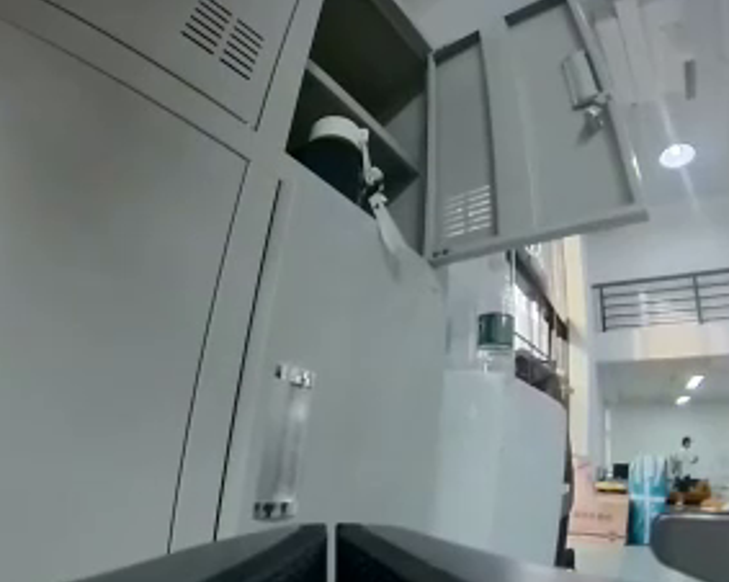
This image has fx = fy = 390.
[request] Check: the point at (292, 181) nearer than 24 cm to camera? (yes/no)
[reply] No.
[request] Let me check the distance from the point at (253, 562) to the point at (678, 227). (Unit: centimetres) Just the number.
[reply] 636.3
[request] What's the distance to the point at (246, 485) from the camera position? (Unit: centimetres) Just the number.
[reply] 22.2
